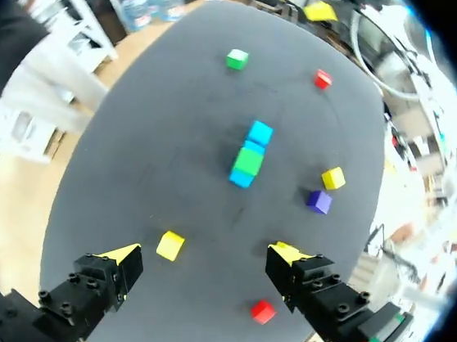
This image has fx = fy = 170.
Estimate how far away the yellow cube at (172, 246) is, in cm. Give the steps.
Actual size: about 3.1 cm
Edges: (160, 240), (179, 250)
Apparent size = sqrt((179 - 160)^2 + (250 - 240)^2) = 21 px
Distance from the camera = focal length * actual size / apparent size = 170 * 3.1 / 21 = 25.1 cm
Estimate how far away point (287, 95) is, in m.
0.287
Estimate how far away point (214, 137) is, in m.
0.280
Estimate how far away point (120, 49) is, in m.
1.100
